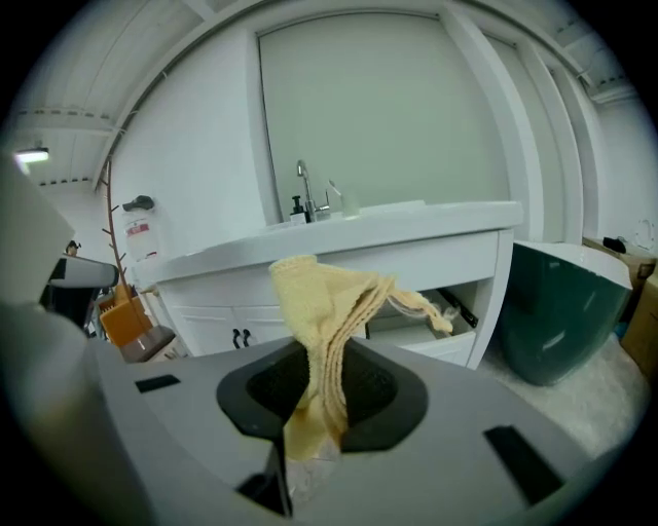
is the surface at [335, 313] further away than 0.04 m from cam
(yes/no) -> yes
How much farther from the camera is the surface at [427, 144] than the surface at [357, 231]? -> about 0.450 m
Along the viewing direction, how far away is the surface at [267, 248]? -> about 0.252 m
